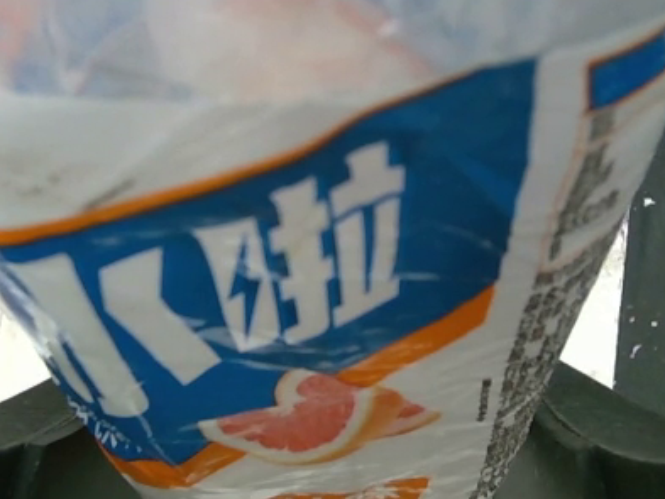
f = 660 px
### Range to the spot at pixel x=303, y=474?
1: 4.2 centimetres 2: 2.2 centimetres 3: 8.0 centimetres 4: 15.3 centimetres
3

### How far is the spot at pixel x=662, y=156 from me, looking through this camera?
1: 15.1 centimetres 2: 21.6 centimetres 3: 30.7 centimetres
3

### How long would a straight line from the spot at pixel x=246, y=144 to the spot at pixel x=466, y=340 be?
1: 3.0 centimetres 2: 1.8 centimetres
1

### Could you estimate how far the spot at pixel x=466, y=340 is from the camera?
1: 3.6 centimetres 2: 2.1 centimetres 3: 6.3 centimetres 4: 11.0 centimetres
3

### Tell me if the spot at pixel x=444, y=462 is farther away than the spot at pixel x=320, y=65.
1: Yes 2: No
1

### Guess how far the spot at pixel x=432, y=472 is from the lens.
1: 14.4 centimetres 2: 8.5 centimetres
2

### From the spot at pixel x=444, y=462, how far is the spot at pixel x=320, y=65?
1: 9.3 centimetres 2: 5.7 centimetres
2

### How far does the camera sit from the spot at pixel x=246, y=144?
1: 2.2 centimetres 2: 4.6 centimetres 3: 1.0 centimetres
2

